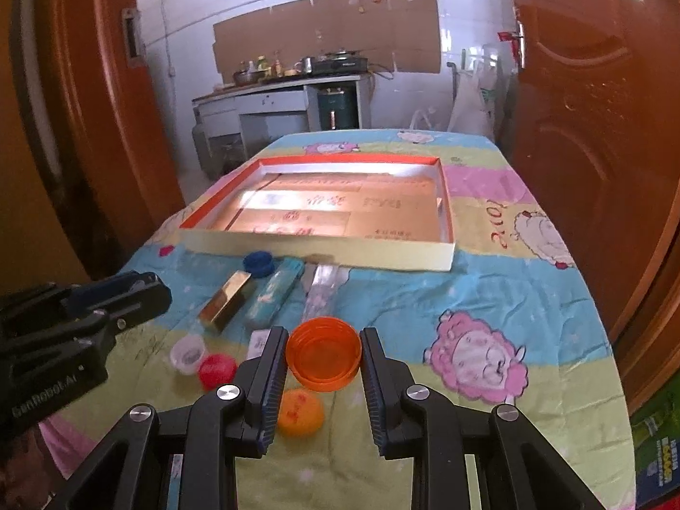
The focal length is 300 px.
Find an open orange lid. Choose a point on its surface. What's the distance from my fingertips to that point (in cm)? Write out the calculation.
Where the fingertips would meet: pixel (328, 340), depth ≈ 12.9 cm
Open orange lid: pixel (323, 354), depth ≈ 10.8 cm
Ahead = object depth − fingertip depth = 10.8 − 12.9 = -2.1 cm
Right of the fingertips ≈ -0.2 cm
Down from the fingertips ≈ 0.0 cm
Straight-line distance = √(ahead² + right² + down²) = √((-2.1)² + (-0.2)² + 0.0²) = 2.1 cm
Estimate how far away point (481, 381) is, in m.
0.169
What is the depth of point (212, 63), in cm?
206.1
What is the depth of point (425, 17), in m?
1.485
